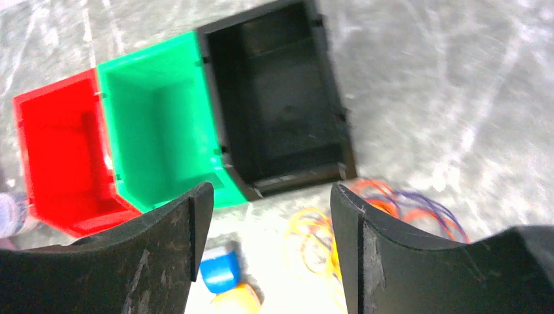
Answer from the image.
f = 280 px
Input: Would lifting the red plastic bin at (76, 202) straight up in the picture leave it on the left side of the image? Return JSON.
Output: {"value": "yes"}
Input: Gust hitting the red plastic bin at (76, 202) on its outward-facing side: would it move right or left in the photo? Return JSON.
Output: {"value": "right"}
